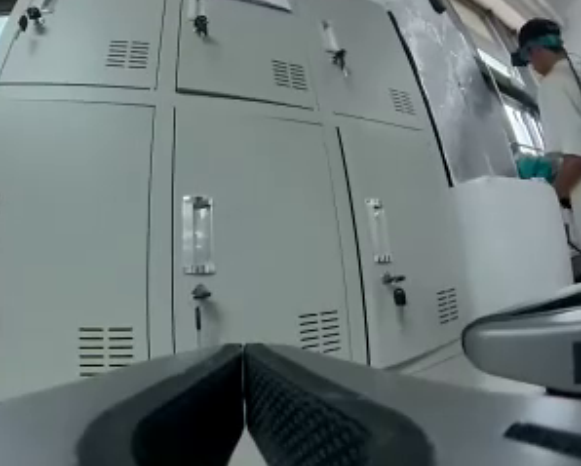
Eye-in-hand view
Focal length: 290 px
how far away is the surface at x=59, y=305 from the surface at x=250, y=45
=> The surface at x=250, y=45 and the surface at x=59, y=305 sit about 19.9 in from each other.
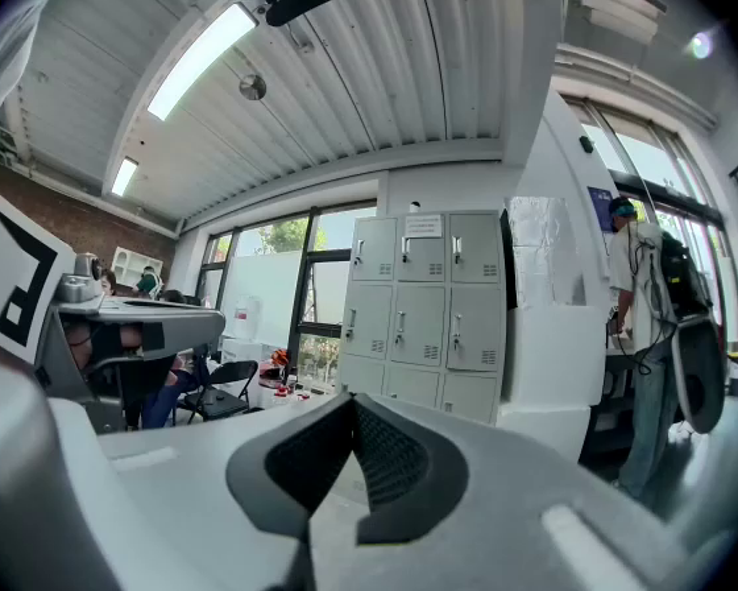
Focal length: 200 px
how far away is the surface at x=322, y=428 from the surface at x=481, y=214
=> The surface at x=481, y=214 and the surface at x=322, y=428 sit about 49.8 in from each other.
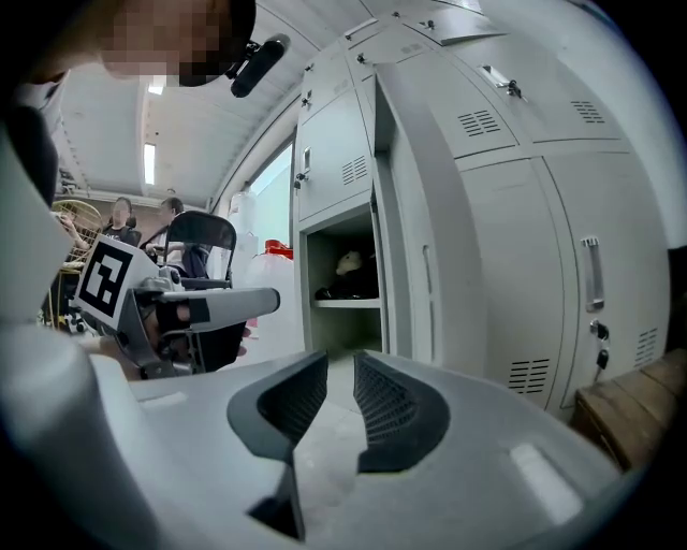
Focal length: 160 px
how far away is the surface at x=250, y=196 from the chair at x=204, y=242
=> The chair at x=204, y=242 and the surface at x=250, y=196 sit about 31.8 in from each other.
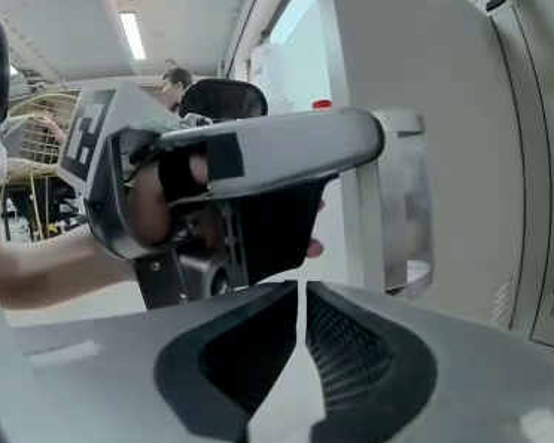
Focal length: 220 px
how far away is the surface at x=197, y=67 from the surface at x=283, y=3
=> The surface at x=283, y=3 and the surface at x=197, y=67 sit about 94.6 in from each other.
